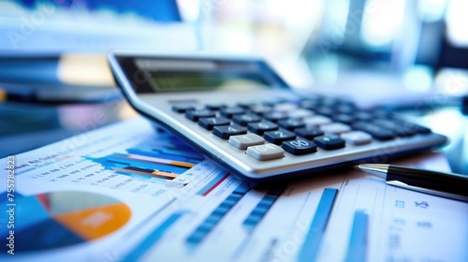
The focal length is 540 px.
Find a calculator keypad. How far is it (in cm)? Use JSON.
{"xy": [296, 126], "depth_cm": 26.2}
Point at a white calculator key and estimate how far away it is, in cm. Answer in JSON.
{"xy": [266, 152], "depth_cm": 22.1}
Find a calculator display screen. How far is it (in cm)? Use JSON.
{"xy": [202, 74], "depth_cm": 32.5}
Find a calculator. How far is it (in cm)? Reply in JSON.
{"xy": [259, 116], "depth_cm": 27.7}
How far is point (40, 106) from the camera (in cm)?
33.9
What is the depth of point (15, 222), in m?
0.19
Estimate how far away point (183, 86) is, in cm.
31.0
